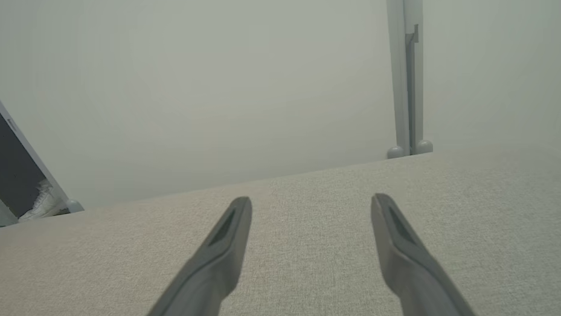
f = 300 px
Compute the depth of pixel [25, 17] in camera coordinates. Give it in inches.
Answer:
25.7 inches.
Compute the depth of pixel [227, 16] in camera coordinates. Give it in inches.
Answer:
23.9 inches.
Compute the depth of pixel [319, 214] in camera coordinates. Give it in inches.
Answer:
13.7 inches.
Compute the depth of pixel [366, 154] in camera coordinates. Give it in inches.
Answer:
28.3 inches.
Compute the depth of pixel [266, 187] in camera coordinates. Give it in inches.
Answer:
17.3 inches.
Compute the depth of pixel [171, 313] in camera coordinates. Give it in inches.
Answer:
2.6 inches.
